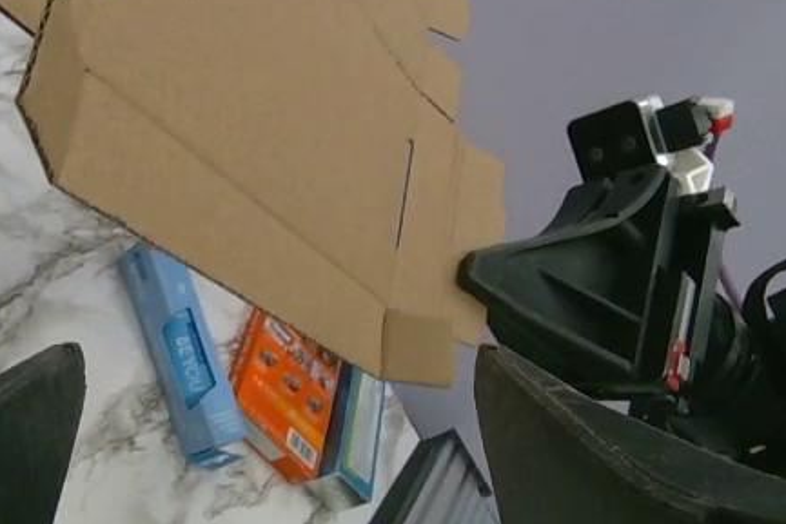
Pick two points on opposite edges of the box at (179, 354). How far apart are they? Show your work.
Real size ≈ 4.6 cm
Opposite edges: (154, 364), (213, 342)
Apparent size = √((213 - 154)² + (364 - 342)²) = 63 px
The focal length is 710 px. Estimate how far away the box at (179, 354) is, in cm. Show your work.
Distance from the camera = focal length · real size / apparent size = 710 · 4.6 / 63 = 51.8 cm
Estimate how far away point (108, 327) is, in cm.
50.2
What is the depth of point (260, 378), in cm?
57.2
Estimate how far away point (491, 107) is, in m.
0.697
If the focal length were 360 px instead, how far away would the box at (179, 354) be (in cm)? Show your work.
Distance from the camera = focal length · real size / apparent size = 360 · 4.6 / 63 = 26.3 cm
